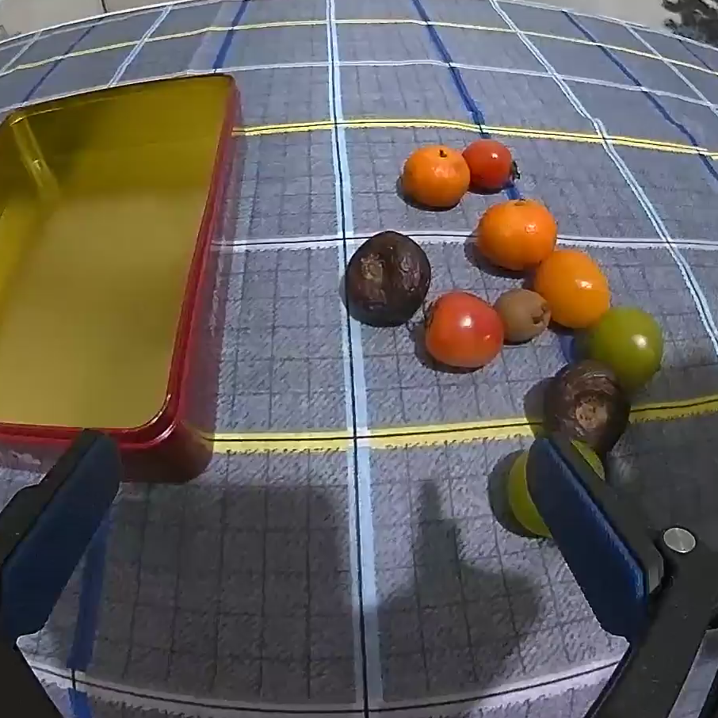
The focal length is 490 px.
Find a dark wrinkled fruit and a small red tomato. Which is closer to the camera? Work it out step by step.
Dark wrinkled fruit: at (388, 272), depth ≈ 21.3 cm
Small red tomato: at (463, 329), depth ≈ 19.2 cm
Comparison: 19.2 < 21.3
Closer to the camera: small red tomato
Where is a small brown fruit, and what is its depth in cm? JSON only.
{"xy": [525, 315], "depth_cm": 20.0}
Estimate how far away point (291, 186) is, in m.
0.288
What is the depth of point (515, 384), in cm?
20.1
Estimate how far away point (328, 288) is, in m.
0.239
